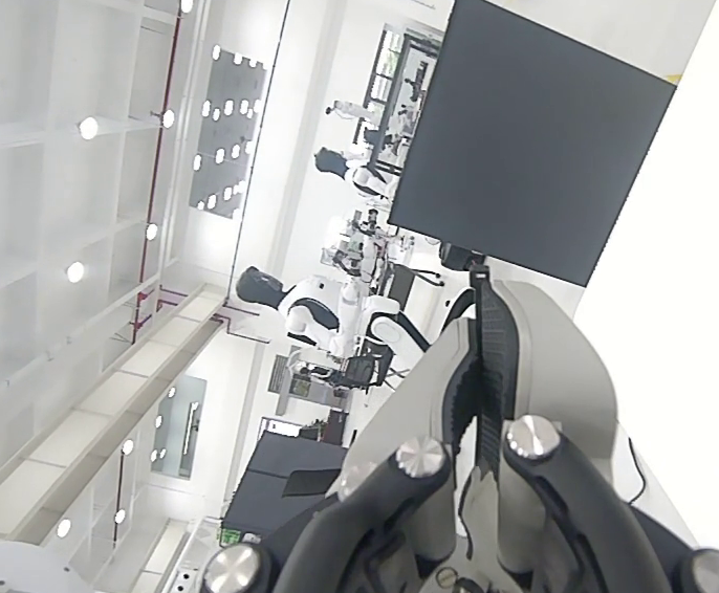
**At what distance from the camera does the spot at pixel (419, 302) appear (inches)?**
192.9 in

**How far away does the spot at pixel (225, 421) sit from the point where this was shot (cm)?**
675.3 cm

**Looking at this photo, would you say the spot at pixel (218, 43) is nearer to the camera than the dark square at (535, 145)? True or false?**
false

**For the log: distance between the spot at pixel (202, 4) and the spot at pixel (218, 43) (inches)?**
17.8 in

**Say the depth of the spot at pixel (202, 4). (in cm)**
667.1 cm

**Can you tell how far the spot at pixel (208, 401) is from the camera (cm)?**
678.7 cm

